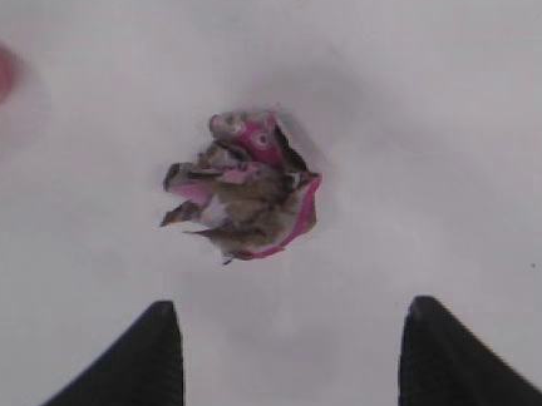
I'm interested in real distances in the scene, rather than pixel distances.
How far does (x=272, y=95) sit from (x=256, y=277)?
5.8 cm

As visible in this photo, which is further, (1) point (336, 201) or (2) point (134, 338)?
(1) point (336, 201)

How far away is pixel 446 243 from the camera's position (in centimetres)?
19.3

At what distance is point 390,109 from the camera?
18.2cm

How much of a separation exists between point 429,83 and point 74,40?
10.4cm

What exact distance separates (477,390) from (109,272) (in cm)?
13.8

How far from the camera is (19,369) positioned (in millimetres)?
206

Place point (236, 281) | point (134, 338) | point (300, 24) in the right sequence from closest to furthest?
1. point (134, 338)
2. point (300, 24)
3. point (236, 281)

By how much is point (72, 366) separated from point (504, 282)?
143 millimetres

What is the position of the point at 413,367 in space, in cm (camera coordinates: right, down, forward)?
(2.5, 2.9, 11.0)

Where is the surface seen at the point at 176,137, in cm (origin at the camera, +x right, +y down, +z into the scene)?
(-2.8, -2.0, 18.5)

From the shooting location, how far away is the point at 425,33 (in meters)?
0.176

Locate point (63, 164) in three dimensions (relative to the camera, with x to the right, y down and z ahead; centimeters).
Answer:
(-6.2, -1.2, 18.8)

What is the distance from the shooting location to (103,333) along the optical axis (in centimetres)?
20.3

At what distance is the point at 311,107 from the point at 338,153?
0.053 ft

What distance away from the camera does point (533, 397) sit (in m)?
0.082

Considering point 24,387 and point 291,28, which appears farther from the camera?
point 24,387

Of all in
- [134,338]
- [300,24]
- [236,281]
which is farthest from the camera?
[236,281]

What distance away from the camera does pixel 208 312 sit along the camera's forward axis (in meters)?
0.200

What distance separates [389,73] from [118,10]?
8.0cm

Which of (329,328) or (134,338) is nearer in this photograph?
(134,338)

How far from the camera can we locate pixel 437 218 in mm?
191

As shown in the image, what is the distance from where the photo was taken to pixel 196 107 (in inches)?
7.19
